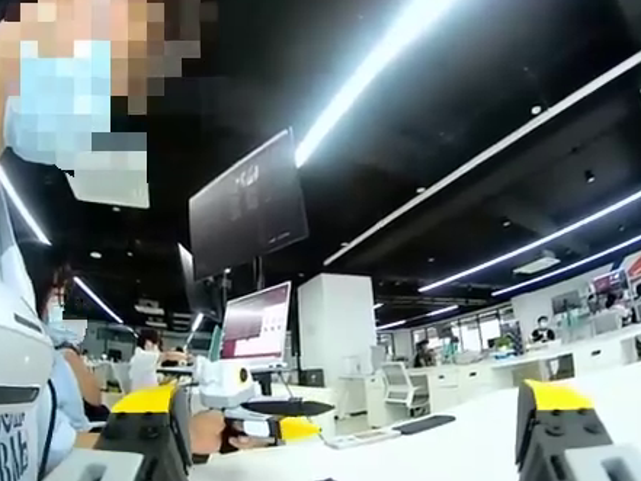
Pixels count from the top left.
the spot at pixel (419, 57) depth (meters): 1.87
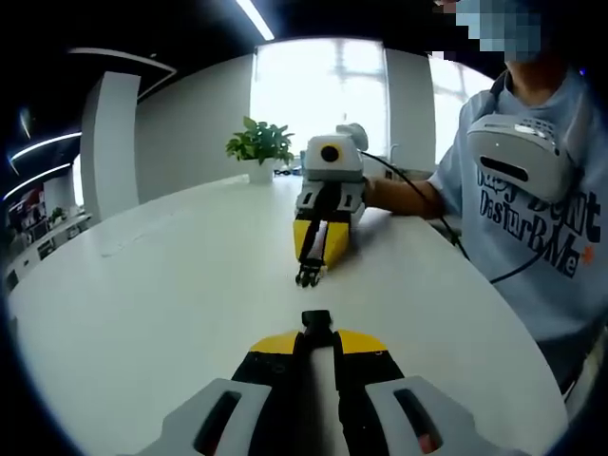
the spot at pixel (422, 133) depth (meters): 1.92
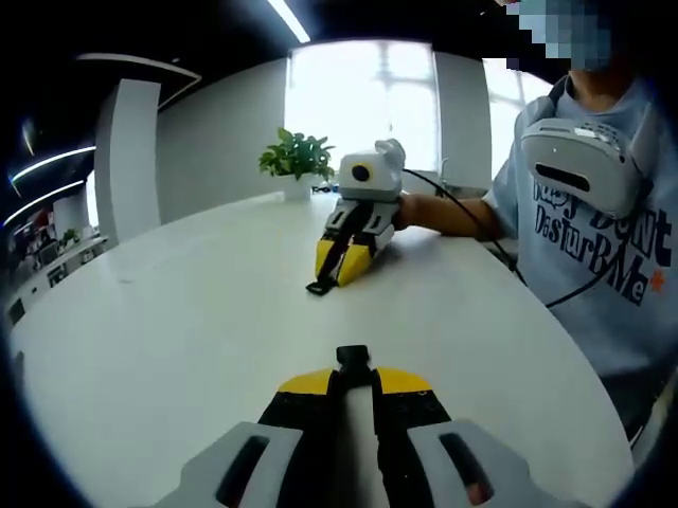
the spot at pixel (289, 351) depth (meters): 0.14
